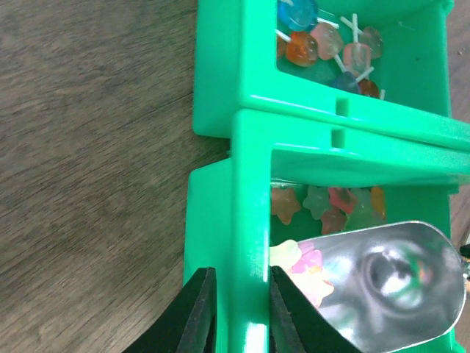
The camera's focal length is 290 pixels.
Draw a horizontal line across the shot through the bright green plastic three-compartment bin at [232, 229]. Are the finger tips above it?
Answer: no
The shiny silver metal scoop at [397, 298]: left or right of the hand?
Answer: right
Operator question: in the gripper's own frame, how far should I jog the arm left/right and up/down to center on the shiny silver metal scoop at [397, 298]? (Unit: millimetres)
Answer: right by 81, then down by 45
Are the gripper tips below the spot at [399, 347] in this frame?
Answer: no
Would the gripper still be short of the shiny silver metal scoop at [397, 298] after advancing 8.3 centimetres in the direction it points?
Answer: no
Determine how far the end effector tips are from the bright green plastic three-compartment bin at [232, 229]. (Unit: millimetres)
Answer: 29
